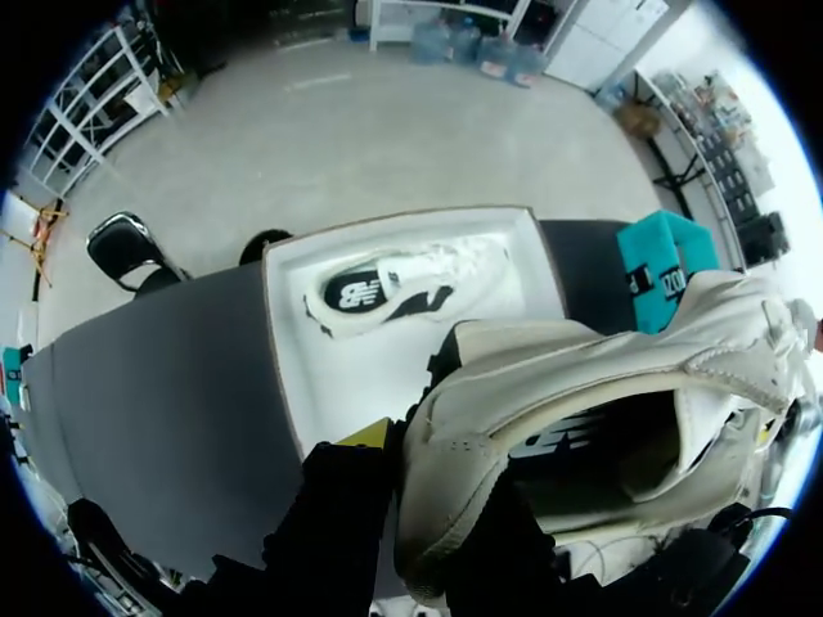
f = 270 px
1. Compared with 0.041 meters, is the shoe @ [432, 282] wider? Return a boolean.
True
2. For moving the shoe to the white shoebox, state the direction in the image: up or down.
Down
